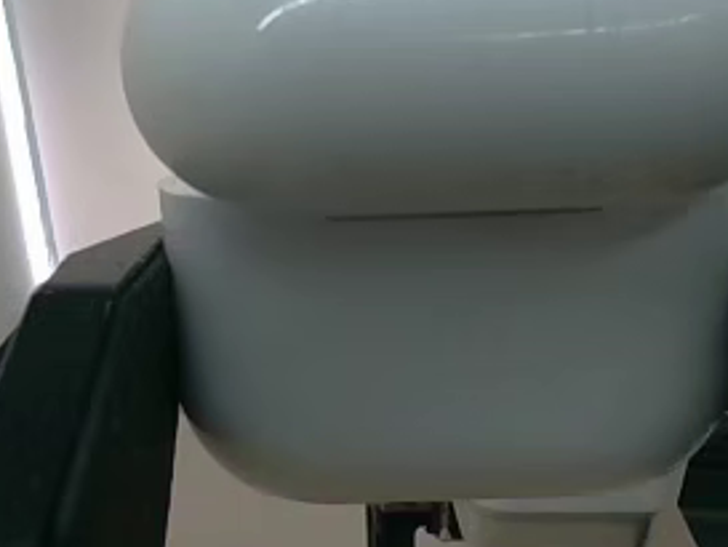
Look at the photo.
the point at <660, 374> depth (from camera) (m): 0.089
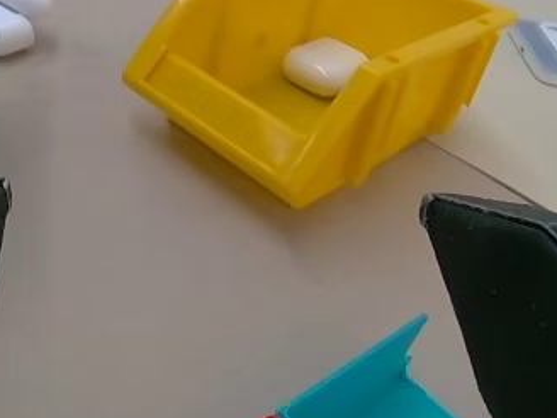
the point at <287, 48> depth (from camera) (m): 0.416
